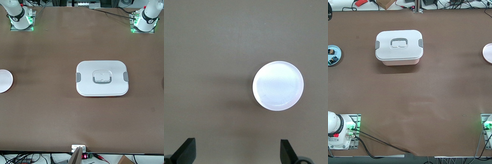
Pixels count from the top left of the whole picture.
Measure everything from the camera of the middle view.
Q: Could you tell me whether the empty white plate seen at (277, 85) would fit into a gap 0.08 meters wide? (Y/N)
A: N.
